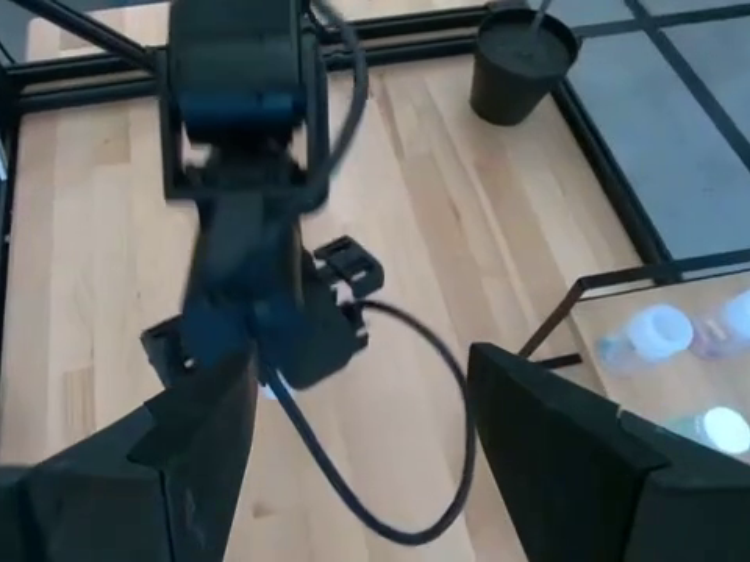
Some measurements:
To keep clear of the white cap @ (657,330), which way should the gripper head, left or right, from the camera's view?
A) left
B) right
A
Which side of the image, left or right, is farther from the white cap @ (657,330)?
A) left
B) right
A
